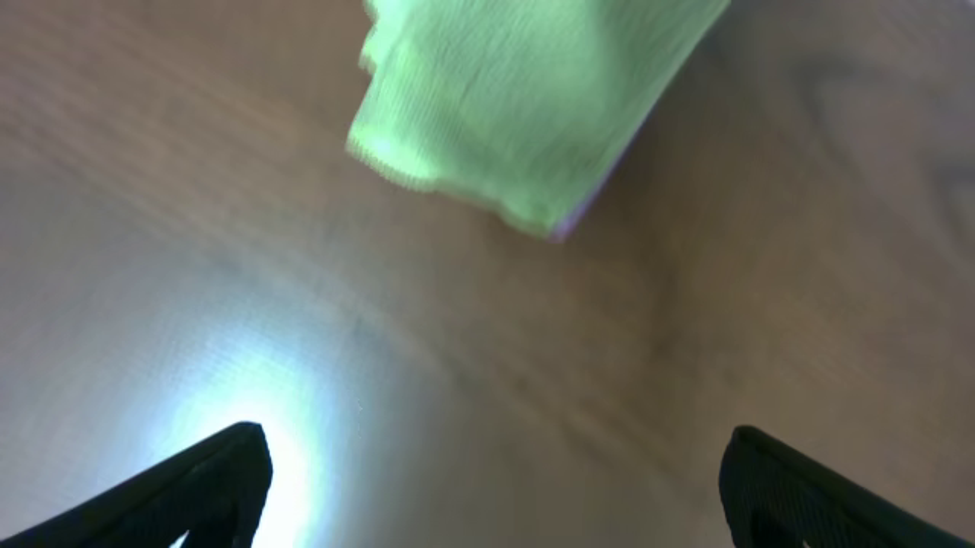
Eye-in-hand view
Question: State the up/down offset of the cloth at (520, 82) from the gripper's pointing line in the gripper's own frame.
(1) 5 centimeters up
(2) 5 centimeters down
Answer: (1) 5 centimeters up

Question: How much more forward travel do the fingers need to be level with the cloth at (520, 82)?
(1) 14 centimeters
(2) 30 centimeters
Answer: (1) 14 centimeters

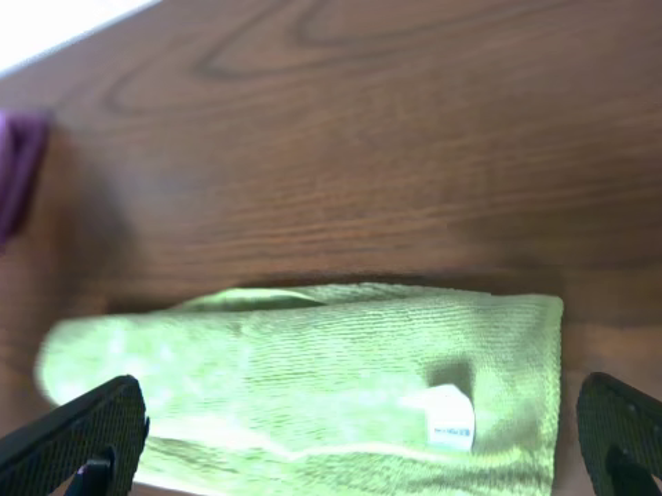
Question: How much more forward travel do the fingers need to be level with the white tag at (446, 404)?
(1) 4 centimeters
(2) 7 centimeters
(3) 2 centimeters
(4) 3 centimeters
Answer: (2) 7 centimeters

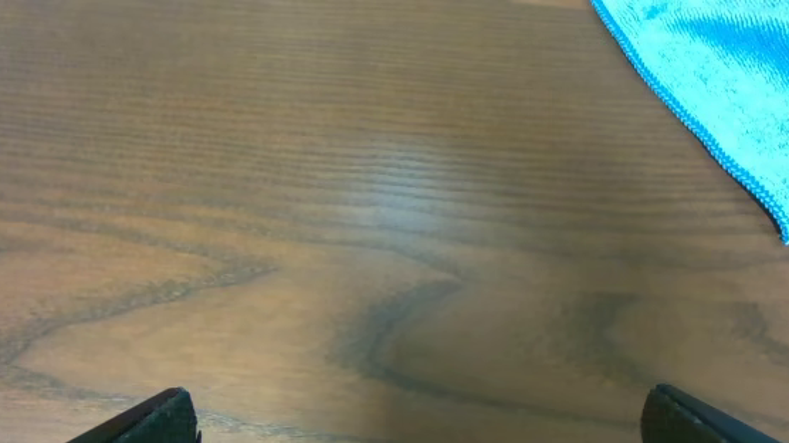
Question: How much more forward travel do the fingers need to be level with the cloth at (754, 64)?
(1) 19 centimeters
(2) 9 centimeters
(3) 41 centimeters
(4) 4 centimeters
Answer: (1) 19 centimeters

